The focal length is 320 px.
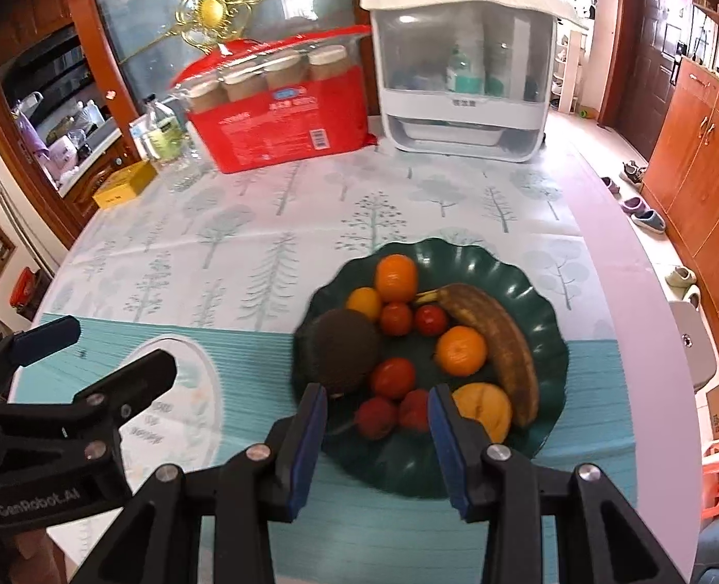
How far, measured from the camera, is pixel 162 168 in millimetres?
536

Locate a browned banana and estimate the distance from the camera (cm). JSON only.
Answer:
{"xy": [500, 333], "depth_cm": 23.5}

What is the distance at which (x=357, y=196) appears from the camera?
421 millimetres

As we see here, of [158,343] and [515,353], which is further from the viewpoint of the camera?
[158,343]

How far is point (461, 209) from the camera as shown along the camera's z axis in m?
0.378

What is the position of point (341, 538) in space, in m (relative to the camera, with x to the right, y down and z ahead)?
(-0.017, 0.192, 0.192)

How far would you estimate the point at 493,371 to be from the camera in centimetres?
23.2

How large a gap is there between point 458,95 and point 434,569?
1.717ft

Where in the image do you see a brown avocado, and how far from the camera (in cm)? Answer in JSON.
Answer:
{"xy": [341, 351], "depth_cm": 23.1}

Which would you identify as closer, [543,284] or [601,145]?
[543,284]

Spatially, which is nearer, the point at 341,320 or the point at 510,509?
the point at 510,509

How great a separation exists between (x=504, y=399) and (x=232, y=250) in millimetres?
363

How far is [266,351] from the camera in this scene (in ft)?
0.990

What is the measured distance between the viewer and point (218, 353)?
0.309 metres

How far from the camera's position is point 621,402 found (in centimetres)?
20.7

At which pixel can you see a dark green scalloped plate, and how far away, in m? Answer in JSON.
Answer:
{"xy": [517, 296], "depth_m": 0.270}

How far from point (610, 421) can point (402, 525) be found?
20.7 centimetres

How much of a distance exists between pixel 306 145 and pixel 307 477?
0.504 metres

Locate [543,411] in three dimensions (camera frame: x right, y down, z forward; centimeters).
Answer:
(14.4, 9.3, 20.4)

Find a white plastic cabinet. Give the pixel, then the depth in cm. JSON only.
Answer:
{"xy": [463, 73], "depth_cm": 34.4}

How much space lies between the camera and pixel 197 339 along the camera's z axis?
1.061 feet

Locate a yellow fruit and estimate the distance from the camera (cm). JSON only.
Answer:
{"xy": [484, 412], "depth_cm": 18.4}
